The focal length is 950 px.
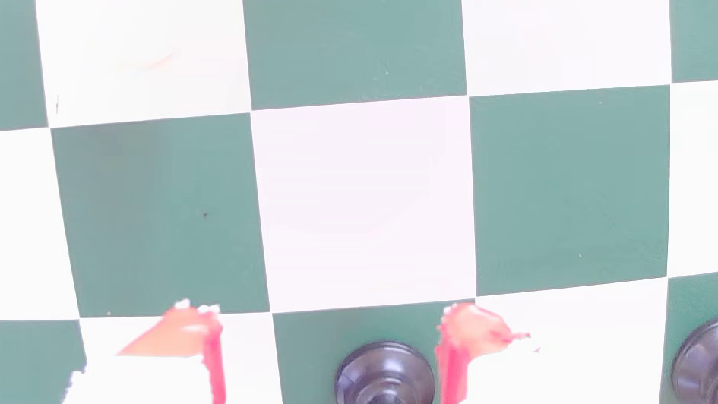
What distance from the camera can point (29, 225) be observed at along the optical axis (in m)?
0.167

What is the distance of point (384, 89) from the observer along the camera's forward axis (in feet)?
0.527

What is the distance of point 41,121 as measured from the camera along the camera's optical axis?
16.2 cm

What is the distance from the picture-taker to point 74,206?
0.544 feet

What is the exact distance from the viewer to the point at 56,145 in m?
0.163

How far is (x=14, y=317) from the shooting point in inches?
6.77

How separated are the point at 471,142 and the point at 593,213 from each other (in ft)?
0.087

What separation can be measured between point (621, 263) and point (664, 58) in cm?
3.9

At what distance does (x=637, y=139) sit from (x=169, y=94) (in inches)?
3.29

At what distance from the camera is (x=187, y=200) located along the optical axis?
0.544ft

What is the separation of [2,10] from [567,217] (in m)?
0.109

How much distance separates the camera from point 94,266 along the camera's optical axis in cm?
16.9

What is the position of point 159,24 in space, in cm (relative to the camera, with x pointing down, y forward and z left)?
(-3.0, 15.7, 3.4)

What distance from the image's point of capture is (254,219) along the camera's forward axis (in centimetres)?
16.7

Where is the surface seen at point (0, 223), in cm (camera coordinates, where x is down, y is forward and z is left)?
(0.5, 16.7, 6.8)

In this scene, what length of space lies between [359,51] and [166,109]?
35mm

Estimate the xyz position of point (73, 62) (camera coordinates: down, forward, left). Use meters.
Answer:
(-0.024, 0.159, 0.051)
